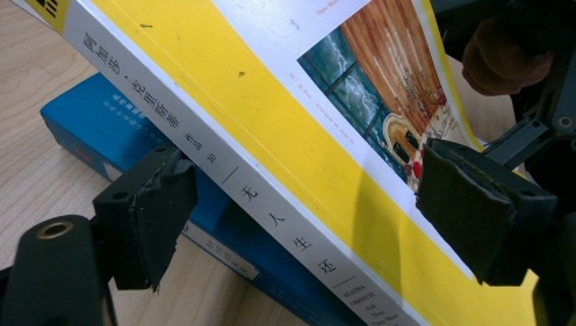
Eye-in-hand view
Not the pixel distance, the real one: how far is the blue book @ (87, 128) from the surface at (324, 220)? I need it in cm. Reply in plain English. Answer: The distance separating the blue book @ (87, 128) and the surface at (324, 220) is roughly 11.1 cm.
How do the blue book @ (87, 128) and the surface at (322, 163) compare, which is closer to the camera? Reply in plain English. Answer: Of the two, the blue book @ (87, 128) and the surface at (322, 163), the one nearest the camera is the surface at (322, 163).
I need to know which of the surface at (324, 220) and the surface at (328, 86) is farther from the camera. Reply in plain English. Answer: As for the surface at (324, 220) and the surface at (328, 86), the farther away is the surface at (328, 86).
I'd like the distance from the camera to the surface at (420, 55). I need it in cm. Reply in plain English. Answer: The surface at (420, 55) is at a depth of 17.2 cm.
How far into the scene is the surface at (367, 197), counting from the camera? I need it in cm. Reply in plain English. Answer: In camera coordinates, the surface at (367, 197) has a depth of 11.5 cm.
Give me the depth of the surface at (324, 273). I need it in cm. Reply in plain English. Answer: The surface at (324, 273) is at a depth of 10.2 cm.
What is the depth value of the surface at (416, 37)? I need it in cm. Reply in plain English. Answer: The surface at (416, 37) appears at a camera distance of 17.0 cm.
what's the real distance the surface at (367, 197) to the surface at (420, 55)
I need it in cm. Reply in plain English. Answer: The vector from the surface at (367, 197) to the surface at (420, 55) has a length of 10.7 cm.
